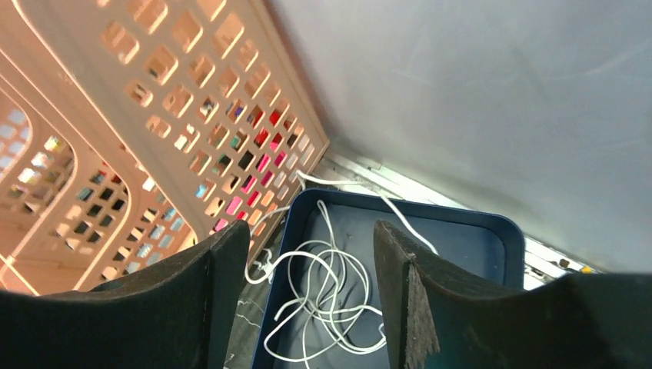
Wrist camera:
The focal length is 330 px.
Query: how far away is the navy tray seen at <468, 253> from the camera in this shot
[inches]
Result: The navy tray seen at <468, 253> sits about 11.5 in away.
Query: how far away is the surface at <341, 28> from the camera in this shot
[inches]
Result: The surface at <341, 28> sits about 7.1 in away.
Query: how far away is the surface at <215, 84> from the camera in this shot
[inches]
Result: The surface at <215, 84> sits about 7.5 in away.
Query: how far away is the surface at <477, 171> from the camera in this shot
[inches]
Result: The surface at <477, 171> sits about 9.7 in away.
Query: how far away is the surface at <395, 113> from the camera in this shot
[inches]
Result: The surface at <395, 113> sits about 9.3 in away.
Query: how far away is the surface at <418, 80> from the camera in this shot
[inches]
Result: The surface at <418, 80> sits about 7.3 in away.
